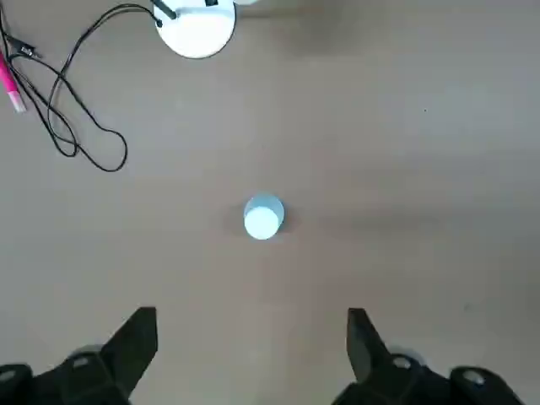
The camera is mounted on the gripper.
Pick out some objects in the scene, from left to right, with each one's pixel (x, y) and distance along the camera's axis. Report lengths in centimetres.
black cable: [13, 48]; 57.8 cm
white round base: [199, 31]; 55.7 cm
light blue cylinder: [264, 214]; 54.3 cm

